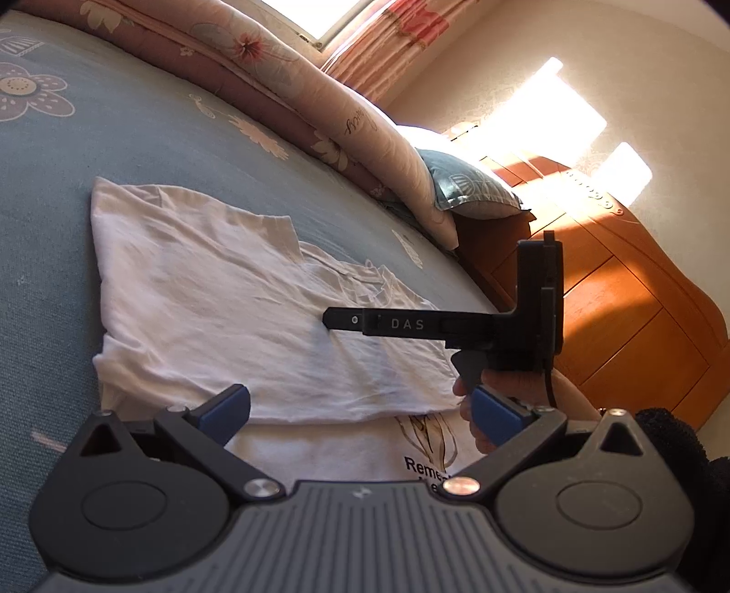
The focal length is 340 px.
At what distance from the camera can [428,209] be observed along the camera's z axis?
40.06 inches

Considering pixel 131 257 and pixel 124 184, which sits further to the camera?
pixel 124 184

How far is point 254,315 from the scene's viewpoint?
0.698ft

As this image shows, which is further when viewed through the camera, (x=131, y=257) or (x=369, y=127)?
(x=369, y=127)

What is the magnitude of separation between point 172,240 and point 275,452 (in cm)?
14.5

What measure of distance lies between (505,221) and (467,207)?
0.795ft

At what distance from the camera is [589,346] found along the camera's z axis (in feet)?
2.792

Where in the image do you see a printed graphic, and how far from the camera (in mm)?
[427,449], 242 mm

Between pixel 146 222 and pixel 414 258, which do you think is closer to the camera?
pixel 146 222

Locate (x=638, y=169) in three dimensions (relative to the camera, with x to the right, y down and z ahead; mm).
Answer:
(1158, -582, 973)

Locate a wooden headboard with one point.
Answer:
(616, 310)

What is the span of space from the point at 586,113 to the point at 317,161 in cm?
138.0

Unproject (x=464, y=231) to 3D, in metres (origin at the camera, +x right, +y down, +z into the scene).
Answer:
(0.405, -0.305, 1.279)

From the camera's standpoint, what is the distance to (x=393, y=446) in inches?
8.56

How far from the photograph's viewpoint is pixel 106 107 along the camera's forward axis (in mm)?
243

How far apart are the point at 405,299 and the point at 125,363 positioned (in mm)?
384

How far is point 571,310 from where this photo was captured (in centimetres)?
92.4

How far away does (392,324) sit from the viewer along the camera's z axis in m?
0.242

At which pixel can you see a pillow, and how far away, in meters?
[470,189], 1.030 meters

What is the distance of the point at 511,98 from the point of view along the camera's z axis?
4.951 feet
